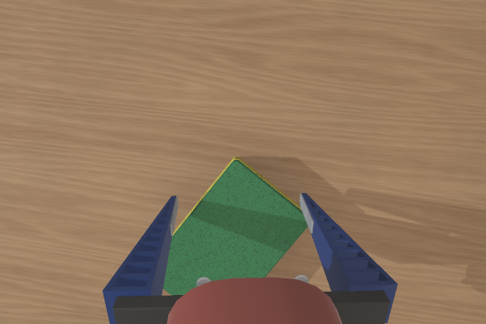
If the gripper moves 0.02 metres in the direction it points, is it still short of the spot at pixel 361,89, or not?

yes

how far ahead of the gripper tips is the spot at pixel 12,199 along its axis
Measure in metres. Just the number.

0.027

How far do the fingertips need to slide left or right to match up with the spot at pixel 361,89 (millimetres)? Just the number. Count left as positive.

-80

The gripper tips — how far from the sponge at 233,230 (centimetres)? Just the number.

1.8

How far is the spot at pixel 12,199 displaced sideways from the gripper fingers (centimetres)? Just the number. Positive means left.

15.5

